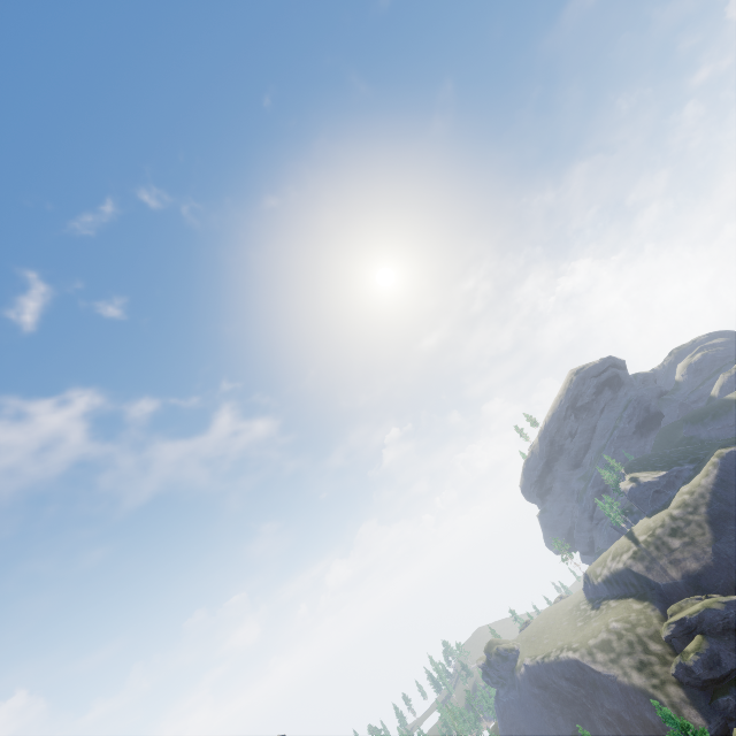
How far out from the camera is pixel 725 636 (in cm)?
6300

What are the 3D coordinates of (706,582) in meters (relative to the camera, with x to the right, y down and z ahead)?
(67.24, 42.58, 73.06)

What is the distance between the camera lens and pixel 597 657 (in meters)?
75.3

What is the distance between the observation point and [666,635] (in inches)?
2687

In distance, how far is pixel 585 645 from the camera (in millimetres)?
78812

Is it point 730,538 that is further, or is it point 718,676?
point 730,538

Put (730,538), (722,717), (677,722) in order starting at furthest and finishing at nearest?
(730,538) > (722,717) > (677,722)

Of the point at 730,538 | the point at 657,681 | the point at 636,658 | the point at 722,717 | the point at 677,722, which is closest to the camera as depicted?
the point at 677,722

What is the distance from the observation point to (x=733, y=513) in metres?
78.7

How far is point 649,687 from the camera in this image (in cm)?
6556

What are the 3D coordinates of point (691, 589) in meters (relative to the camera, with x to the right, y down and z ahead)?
(65.70, 44.93, 74.69)

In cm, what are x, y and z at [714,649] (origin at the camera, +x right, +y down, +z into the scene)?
(5768, 4677, 6122)

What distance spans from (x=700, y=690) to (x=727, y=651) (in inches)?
311

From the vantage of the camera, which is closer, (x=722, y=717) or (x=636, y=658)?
(x=722, y=717)

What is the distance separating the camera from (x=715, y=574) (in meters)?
72.6

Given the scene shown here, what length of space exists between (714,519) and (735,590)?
14.6 metres

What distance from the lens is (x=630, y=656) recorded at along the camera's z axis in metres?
71.3

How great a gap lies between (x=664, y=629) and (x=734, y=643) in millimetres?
9741

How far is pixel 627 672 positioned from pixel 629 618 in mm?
11627

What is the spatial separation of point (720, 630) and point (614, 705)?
2435 cm

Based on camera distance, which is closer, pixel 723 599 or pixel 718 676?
pixel 718 676

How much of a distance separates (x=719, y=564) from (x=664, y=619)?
15.5 m

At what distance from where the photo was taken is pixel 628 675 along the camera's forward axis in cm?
6894
